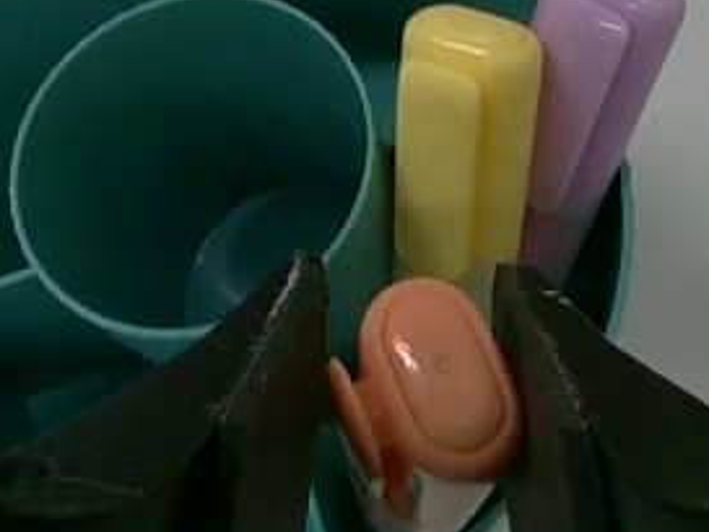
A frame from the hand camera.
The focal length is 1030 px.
> What's the distance from my viewpoint to the orange marker at x=440, y=385 (cm)?
11.8 centimeters.
> Tell me the distance between the orange marker at x=440, y=385 and the purple marker at x=601, y=53. Report lengths in cm.
6.0 centimeters.
> What's the distance from my viewpoint to the point at x=136, y=131 (cm)?
20.1 centimeters.
> Along the viewing direction, how far away is the point at x=201, y=271 (cm)?
26.0 centimeters.
> Measured from the camera, is the point at x=606, y=362 farther than the point at x=9, y=68?
No.
> What is the distance between the camera and the point at x=544, y=416 (cm)?
8.9 centimeters.
> Which sits in front relative to the camera, the point at x=177, y=286 or the yellow marker at x=463, y=146?
The yellow marker at x=463, y=146.
